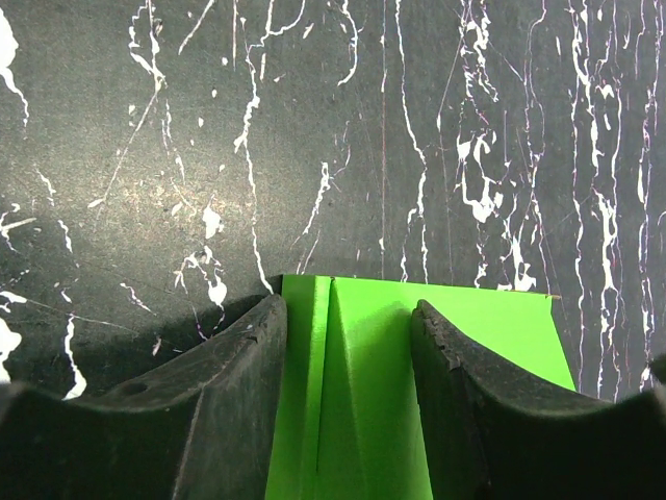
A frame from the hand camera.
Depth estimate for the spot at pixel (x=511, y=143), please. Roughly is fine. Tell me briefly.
The spot at pixel (x=511, y=143) is at a depth of 23 centimeters.
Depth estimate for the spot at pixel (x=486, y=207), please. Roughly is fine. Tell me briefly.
The spot at pixel (x=486, y=207) is at a depth of 22 centimeters.
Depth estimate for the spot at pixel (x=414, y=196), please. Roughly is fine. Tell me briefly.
The spot at pixel (x=414, y=196) is at a depth of 19 centimeters.
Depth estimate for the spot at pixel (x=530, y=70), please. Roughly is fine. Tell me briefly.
The spot at pixel (x=530, y=70) is at a depth of 24 centimeters.
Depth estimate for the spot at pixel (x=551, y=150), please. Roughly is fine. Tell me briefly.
The spot at pixel (x=551, y=150) is at a depth of 25 centimeters.
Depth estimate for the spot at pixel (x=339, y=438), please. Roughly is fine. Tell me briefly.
The spot at pixel (x=339, y=438) is at a depth of 13 centimeters.
